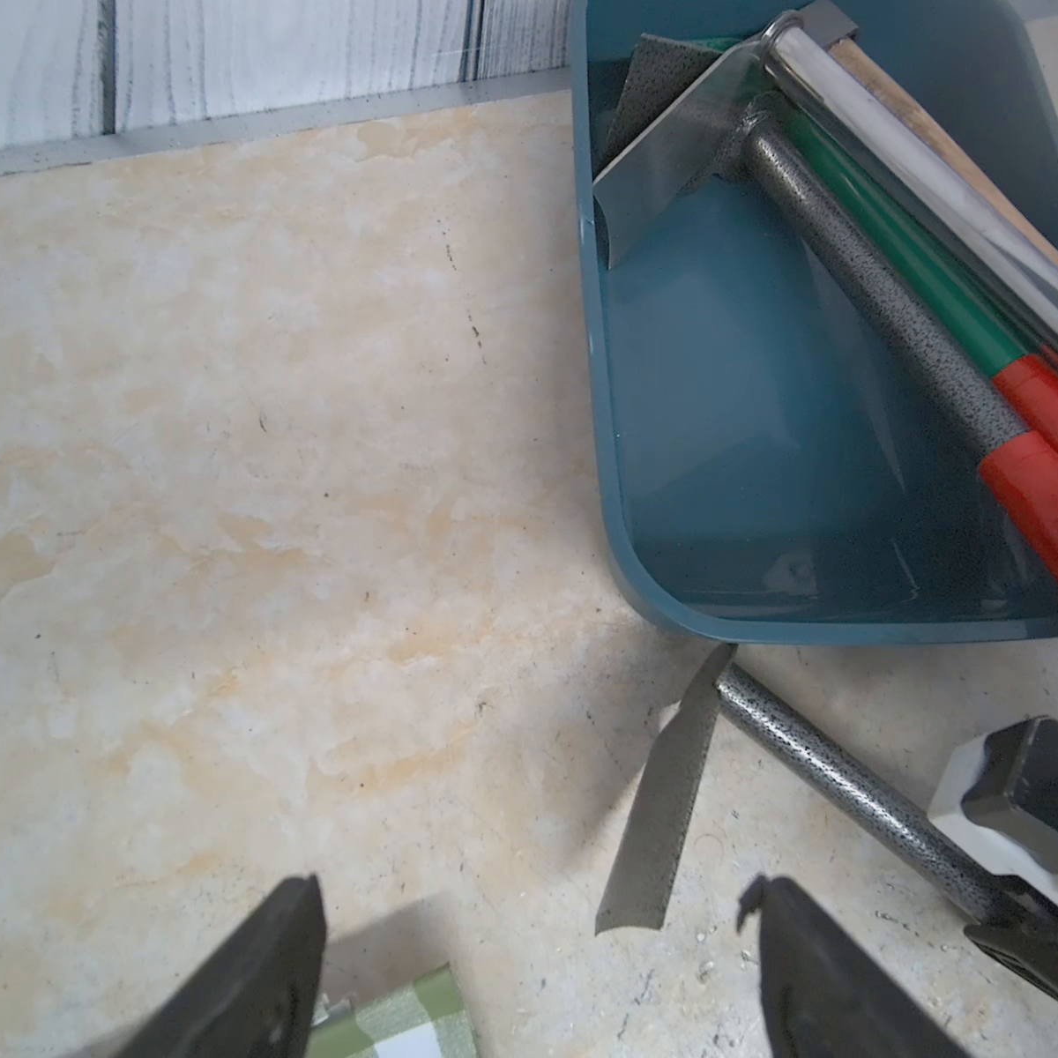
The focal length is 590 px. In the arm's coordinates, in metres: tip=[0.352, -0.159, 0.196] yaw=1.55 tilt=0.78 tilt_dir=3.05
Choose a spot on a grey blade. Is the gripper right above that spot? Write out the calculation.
Grey blade: pixel (655, 167)
Where the gripper would land: (491, 810)
Error right in the picture ≈ 0.076 m
Error up in the picture ≈ 0.286 m
Picture right, in the arm's axes = (cos(yaw), sin(yaw)) = (cos(1.55), sin(1.55)) = (0.021, 1.000)
Picture up, in the arm's axes = (-sin(yaw), cos(yaw)) = (-1.000, 0.021)
Move = error right × picture right + error up × picture up = 0.076 × (0.021, 1.000) + 0.286 × (-1.000, 0.021) = (-0.284, 0.082) m
Target = tip + move = (0.352, -0.159) + (-0.284, 0.082) = (0.068, -0.077) m
Distance to move = √((-0.284)² + 0.082²) = 0.296 m
Lined up (within 0.02 m)? 0.296 ≥ 0.02, so no
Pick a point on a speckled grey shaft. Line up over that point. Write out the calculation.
Speckled grey shaft: pixel (949, 380)
Where the gripper would land: (491, 810)
Error right in the picture ≈ 0.189 m
Error up in the picture ≈ 0.163 m
Picture right, in the arm's axes = (cos(yaw), sin(yaw)) = (cos(1.55), sin(1.55)) = (0.021, 1.000)
Picture up, in the arm's axes = (-sin(yaw), cos(yaw)) = (-1.000, 0.021)
Move = error right × picture right + error up × picture up = 0.189 × (0.021, 1.000) + 0.163 × (-1.000, 0.021) = (-0.159, 0.192) m
Target = tip + move = (0.352, -0.159) + (-0.159, 0.192) = (0.193, 0.033) m
Distance to move = √((-0.159)² + 0.192²) = 0.249 m
Lined up to begin with (within 0.02 m)? 0.249 ≥ 0.02, so no
